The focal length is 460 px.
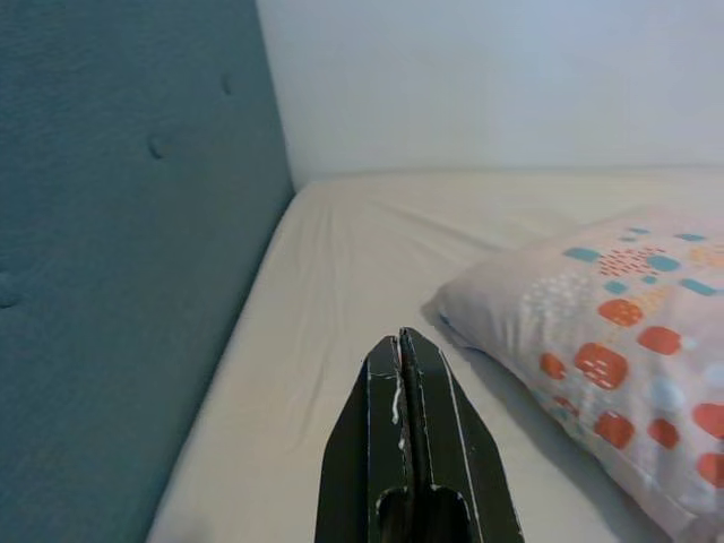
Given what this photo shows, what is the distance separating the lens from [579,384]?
0.416 meters

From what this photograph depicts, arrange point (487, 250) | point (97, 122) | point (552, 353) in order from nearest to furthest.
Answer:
point (97, 122)
point (552, 353)
point (487, 250)

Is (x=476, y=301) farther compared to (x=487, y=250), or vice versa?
(x=487, y=250)

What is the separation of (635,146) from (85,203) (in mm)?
949

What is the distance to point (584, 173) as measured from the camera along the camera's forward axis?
925 millimetres

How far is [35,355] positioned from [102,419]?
0.086 meters

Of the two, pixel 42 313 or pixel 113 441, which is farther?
pixel 113 441

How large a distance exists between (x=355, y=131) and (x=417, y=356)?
0.867m

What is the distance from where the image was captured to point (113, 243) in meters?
0.391

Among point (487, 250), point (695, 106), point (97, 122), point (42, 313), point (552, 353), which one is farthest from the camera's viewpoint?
point (695, 106)

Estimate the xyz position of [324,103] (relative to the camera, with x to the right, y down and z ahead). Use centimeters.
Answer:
(-7.4, -31.6, 87.9)

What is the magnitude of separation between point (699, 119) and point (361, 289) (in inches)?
29.02

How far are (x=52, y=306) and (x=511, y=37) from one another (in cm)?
80.6

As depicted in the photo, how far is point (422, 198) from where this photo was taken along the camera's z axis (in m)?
0.874

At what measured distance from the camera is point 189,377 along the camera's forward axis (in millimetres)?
509

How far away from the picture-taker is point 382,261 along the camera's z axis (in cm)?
73.6

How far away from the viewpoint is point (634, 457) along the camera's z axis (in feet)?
1.210

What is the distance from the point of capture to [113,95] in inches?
15.68

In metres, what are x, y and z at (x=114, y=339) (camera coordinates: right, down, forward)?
(-0.206, 0.058, 0.385)

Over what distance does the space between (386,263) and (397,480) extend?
0.667 meters

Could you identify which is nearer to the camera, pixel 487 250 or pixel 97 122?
pixel 97 122

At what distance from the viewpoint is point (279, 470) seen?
17.59 inches

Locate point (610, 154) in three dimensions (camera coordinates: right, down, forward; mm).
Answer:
(492, -231, 918)
